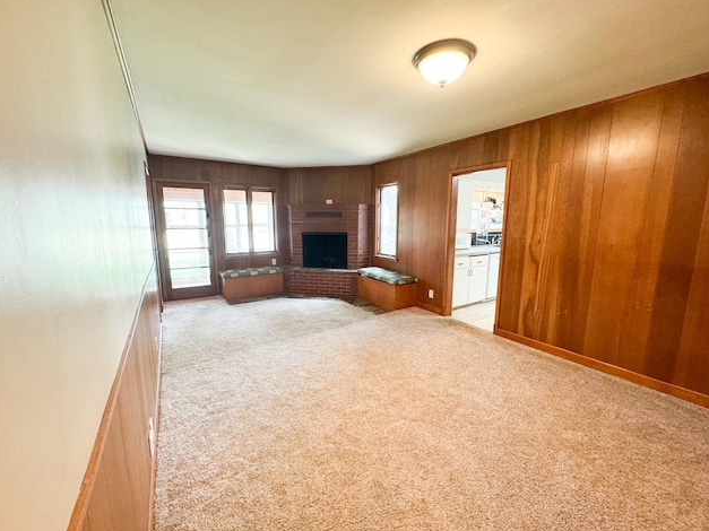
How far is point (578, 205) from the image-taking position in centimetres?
289

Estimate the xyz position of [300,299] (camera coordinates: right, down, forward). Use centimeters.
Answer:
(-98, 62, 538)

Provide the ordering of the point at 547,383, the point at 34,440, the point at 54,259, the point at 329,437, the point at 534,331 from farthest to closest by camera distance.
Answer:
1. the point at 534,331
2. the point at 547,383
3. the point at 329,437
4. the point at 54,259
5. the point at 34,440

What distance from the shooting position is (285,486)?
5.30ft

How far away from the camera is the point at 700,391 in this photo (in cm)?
231

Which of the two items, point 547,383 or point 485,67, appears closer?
point 485,67

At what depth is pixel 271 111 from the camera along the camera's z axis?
9.64ft

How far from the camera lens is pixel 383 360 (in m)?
3.02

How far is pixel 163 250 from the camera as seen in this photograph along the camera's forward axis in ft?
16.4

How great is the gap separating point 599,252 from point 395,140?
2.61 meters

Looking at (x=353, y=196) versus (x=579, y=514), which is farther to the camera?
(x=353, y=196)

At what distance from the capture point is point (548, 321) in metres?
3.19

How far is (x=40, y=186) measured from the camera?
1.66 feet

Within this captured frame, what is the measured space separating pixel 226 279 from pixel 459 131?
4.32 m

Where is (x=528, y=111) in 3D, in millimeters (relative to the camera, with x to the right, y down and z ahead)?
(1706, -1513, 2902)

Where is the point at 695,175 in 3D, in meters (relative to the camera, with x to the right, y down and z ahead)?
(2.61, -0.69, 2.26)

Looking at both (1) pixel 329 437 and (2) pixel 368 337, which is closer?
(1) pixel 329 437

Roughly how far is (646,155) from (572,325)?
64.5 inches

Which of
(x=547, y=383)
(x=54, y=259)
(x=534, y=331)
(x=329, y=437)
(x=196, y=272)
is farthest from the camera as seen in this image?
(x=196, y=272)

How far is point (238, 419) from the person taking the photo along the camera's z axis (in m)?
2.14

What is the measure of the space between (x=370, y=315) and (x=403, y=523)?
3.07 metres

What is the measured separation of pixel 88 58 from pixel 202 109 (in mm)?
2134

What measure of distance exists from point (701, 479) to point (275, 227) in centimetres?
597
